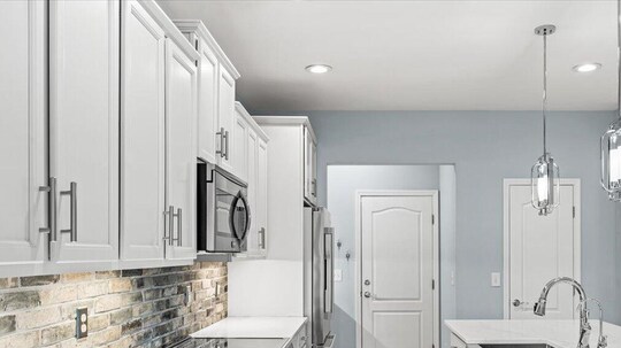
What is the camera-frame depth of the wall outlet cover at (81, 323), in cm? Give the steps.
Edges: (82, 307), (81, 338)
Actual size parallel to the image plane ~ 11.1 cm
Size in the image = sqrt((82 - 81)**2 + (338 - 307)**2) = 31 px
Focal length ~ 560 px
Distance from the camera = focal length * actual size / size in the image = 560 * 11.1 / 31 = 200.5 cm
